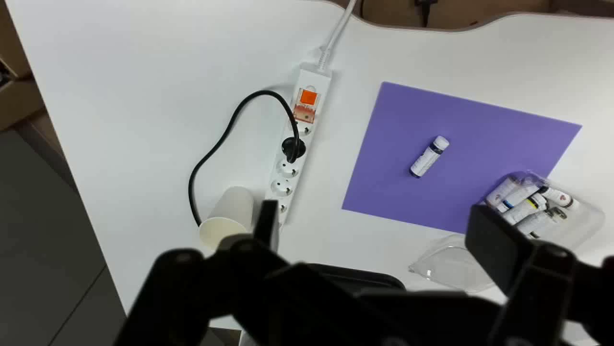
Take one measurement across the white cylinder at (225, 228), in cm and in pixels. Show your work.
Actual size: about 12.2 cm
Edges: (211, 248), (251, 193)
Size in pixels = sqrt((251 - 211)^2 + (248 - 193)^2) = 68 px
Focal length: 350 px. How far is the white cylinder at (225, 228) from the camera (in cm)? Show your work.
Distance from the camera = focal length * actual size / size in pixels = 350 * 12.2 / 68 = 62.8 cm
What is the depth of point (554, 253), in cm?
11.4
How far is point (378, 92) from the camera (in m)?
0.550
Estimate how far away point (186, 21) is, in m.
0.513
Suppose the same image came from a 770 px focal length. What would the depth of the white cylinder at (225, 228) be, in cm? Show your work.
Distance from the camera = focal length * actual size / size in pixels = 770 * 12.2 / 68 = 138.1 cm
